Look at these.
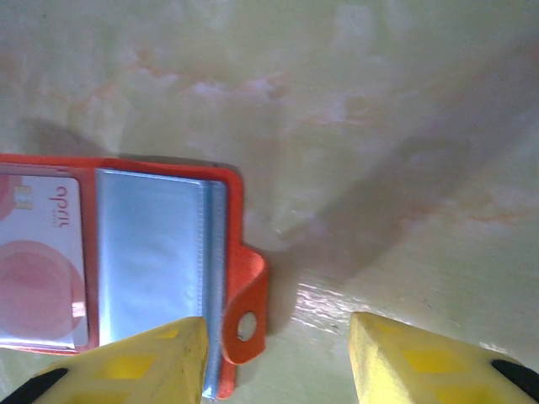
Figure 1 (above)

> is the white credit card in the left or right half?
left
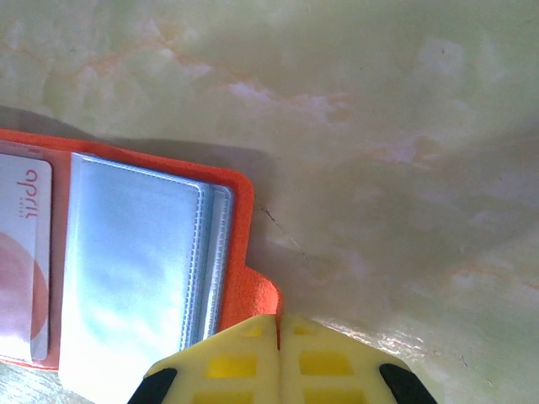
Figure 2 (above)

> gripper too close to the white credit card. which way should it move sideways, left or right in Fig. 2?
right
